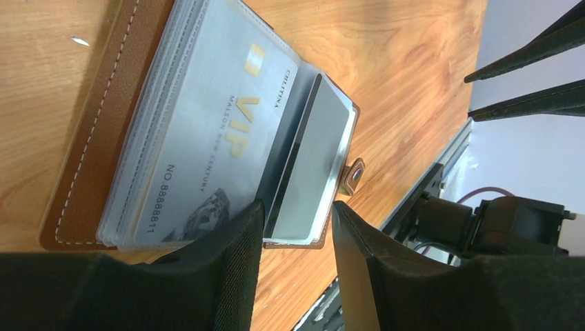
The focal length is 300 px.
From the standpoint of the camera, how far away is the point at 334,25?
175mm

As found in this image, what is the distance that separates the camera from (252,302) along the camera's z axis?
0.423 ft

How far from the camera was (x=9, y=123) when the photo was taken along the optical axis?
78mm

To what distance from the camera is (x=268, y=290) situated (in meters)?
0.188

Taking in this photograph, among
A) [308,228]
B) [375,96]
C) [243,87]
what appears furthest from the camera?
[375,96]

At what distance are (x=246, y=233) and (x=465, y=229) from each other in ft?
1.039

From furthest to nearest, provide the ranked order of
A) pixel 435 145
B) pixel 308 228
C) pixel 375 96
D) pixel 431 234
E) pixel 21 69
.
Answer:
pixel 435 145, pixel 431 234, pixel 375 96, pixel 308 228, pixel 21 69

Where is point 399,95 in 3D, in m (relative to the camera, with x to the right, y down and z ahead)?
(0.093, -0.067, 0.273)

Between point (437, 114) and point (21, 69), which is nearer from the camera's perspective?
point (21, 69)

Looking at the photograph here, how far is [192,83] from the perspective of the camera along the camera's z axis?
0.100 m

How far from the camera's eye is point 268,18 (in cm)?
13.6

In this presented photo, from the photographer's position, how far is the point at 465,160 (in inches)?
24.05

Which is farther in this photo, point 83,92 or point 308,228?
point 308,228

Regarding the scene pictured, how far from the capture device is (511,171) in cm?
59.3

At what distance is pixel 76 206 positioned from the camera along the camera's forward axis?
0.092 metres

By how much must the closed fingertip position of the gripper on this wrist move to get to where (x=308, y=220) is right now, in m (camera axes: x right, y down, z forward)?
(0.007, 0.012, 0.027)

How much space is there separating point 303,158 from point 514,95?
1.820 ft

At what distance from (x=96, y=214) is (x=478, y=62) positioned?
0.633 meters

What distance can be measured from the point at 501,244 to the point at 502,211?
4.1 centimetres

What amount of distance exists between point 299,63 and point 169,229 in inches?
3.60

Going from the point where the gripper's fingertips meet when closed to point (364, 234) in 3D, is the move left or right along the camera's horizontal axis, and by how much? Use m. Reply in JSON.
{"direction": "right", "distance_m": 0.023}

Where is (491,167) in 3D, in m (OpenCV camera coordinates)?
(0.403, -0.001, 0.615)

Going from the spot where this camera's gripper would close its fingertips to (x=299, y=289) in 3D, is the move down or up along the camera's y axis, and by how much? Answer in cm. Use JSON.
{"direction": "down", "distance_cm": 7.1}

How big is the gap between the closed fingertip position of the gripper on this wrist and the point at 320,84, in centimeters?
6.3

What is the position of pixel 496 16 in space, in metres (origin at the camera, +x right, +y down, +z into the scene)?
(0.333, -0.255, 0.493)

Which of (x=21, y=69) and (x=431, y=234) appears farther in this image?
(x=431, y=234)

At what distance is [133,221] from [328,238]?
0.531ft
